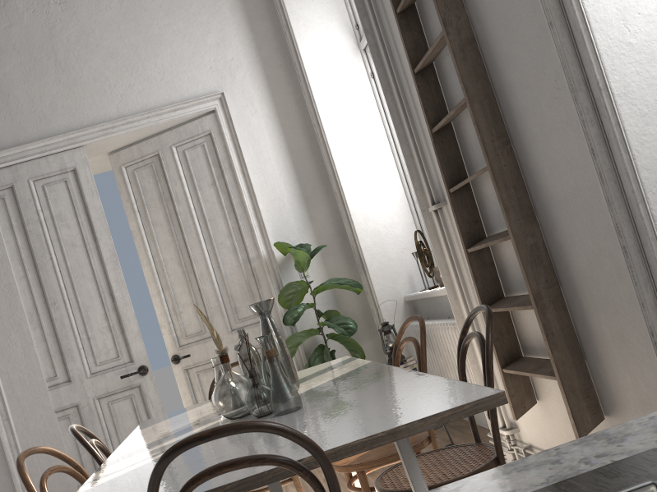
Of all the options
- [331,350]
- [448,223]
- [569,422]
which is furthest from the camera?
[331,350]

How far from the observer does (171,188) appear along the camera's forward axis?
6.00 m

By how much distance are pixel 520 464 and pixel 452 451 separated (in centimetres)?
219

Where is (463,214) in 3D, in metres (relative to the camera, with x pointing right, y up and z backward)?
(0.55, 0.13, -3.03)

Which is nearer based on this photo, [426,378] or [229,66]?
[426,378]

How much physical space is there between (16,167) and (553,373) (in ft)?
15.0

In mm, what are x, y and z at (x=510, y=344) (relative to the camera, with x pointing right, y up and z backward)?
(748, -407, -3013)

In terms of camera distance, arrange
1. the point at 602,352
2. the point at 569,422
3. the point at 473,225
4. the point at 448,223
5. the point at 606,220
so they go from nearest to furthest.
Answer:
the point at 606,220 < the point at 602,352 < the point at 569,422 < the point at 473,225 < the point at 448,223

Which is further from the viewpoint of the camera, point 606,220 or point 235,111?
point 235,111

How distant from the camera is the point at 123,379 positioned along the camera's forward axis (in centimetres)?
557

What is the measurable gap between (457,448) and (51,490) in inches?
155

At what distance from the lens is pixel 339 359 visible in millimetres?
3727

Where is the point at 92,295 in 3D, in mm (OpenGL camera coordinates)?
(-1844, -385, -5631)

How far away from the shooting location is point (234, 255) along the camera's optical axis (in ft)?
19.3

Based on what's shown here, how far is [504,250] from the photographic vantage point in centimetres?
292

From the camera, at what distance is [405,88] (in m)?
3.51

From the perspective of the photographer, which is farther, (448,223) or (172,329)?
(172,329)

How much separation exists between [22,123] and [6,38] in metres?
0.69

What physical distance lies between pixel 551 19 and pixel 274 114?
4.05 m

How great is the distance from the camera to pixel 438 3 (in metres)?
2.62

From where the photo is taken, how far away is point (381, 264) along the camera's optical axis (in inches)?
219

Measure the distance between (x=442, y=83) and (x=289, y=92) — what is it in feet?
10.2

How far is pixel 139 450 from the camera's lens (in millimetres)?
2522
